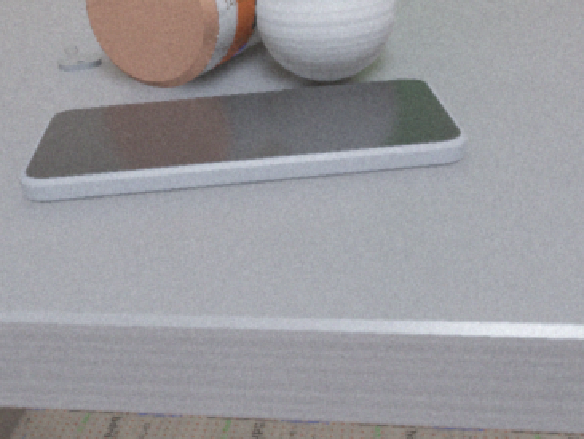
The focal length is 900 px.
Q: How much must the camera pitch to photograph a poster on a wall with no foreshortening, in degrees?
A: 27
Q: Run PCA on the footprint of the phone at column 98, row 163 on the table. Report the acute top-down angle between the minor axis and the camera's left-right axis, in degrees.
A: 88
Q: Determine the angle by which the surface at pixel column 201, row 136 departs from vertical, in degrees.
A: 90
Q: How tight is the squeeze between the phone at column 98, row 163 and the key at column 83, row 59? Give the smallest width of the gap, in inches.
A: 3.1
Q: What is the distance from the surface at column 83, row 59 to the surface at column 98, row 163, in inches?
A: 5.8
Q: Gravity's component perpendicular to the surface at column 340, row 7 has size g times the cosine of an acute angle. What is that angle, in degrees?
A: 75
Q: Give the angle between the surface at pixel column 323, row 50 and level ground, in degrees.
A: 71
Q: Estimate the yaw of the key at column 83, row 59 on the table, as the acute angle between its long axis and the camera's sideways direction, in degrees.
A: 68
